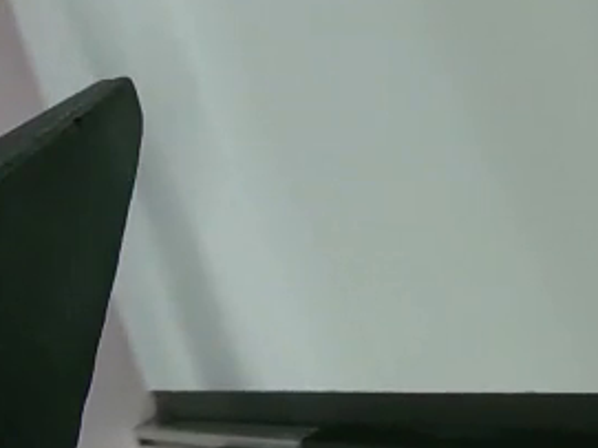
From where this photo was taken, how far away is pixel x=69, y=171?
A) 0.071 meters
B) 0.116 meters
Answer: B) 0.116 meters
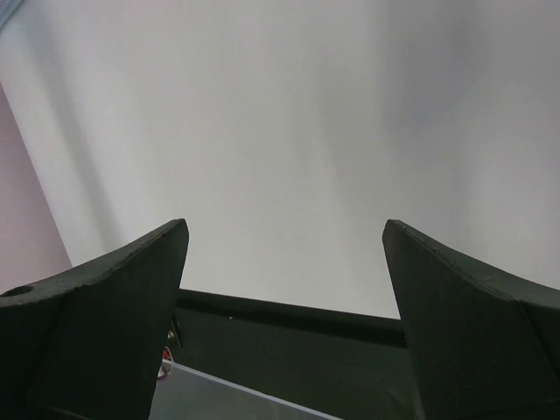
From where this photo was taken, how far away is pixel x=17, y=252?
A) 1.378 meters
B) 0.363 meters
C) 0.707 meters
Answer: C) 0.707 meters
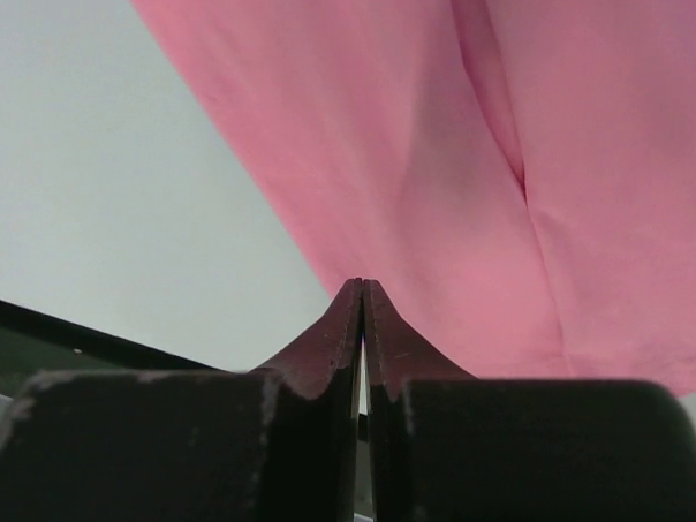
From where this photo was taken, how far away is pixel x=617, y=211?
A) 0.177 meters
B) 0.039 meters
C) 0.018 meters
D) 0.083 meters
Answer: A) 0.177 meters
